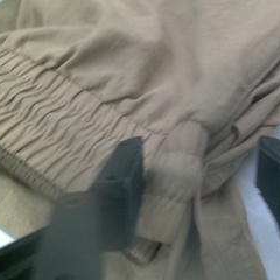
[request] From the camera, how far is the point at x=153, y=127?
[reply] Its depth is about 156 millimeters.
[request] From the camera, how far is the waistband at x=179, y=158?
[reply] Its depth is about 98 millimeters.
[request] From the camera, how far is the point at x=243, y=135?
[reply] Its depth is about 123 millimeters.
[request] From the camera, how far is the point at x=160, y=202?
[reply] Its depth is about 98 millimeters.
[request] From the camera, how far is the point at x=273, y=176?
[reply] Its depth is about 77 millimeters.
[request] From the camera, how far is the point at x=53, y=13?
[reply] Its depth is about 221 millimeters.
